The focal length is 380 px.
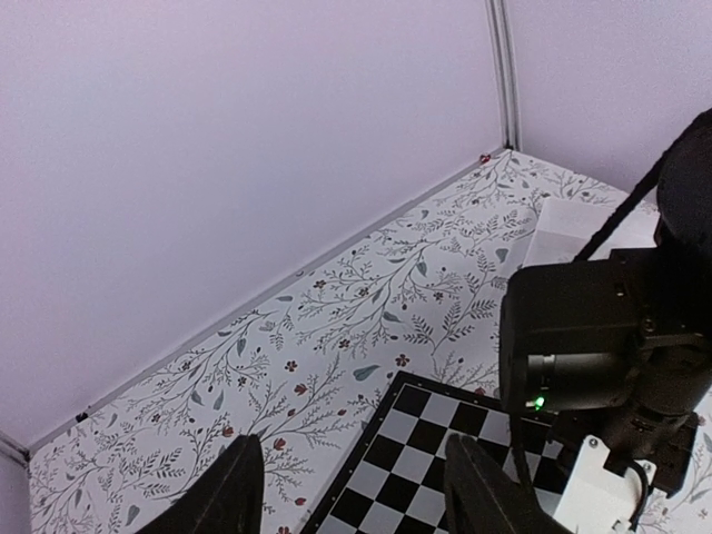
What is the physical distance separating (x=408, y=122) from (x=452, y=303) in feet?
1.080

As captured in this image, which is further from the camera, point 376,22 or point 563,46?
point 563,46

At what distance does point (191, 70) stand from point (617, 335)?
1.623 feet

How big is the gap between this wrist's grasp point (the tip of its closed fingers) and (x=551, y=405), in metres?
0.099

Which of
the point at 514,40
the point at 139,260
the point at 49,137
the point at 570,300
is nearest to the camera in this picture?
the point at 570,300

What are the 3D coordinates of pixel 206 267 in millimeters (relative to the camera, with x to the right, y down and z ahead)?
(-217, 9, 535)

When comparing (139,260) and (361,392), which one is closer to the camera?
(361,392)

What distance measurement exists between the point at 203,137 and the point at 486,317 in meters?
0.428

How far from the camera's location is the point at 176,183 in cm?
45.9

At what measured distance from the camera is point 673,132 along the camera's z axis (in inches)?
17.36

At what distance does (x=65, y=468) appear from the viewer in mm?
401

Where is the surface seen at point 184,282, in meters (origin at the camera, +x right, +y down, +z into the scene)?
(-0.250, 0.030, 0.525)

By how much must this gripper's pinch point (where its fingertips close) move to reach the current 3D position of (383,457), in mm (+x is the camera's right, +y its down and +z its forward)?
(29, 137, 238)

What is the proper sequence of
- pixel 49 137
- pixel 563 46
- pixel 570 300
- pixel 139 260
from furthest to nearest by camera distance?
pixel 563 46
pixel 139 260
pixel 49 137
pixel 570 300

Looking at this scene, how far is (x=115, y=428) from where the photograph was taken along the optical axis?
0.447 meters

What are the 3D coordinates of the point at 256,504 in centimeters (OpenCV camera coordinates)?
(-2.6, 6.7, 8.7)

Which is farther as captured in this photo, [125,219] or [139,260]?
[139,260]

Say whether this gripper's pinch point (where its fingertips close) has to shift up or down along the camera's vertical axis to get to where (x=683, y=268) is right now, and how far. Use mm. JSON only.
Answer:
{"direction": "up", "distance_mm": 49}

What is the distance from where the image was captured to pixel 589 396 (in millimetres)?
135

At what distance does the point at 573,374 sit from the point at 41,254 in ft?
1.846

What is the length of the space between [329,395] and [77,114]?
0.454 meters

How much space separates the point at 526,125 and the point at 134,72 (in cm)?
73.5

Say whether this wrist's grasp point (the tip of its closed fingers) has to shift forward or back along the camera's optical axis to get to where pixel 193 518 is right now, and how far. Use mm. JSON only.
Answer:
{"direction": "back", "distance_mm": 39}

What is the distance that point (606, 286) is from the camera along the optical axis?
0.133 metres

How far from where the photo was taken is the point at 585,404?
138mm

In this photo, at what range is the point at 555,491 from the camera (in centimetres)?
25.7

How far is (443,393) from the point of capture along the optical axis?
36.9cm
